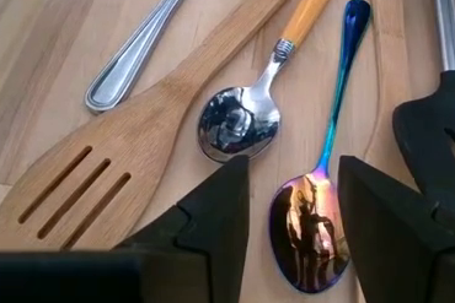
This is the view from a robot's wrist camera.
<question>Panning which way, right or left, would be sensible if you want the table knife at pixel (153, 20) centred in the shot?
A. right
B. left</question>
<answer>B</answer>
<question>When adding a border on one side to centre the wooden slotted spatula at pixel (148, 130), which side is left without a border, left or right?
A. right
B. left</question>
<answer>A</answer>
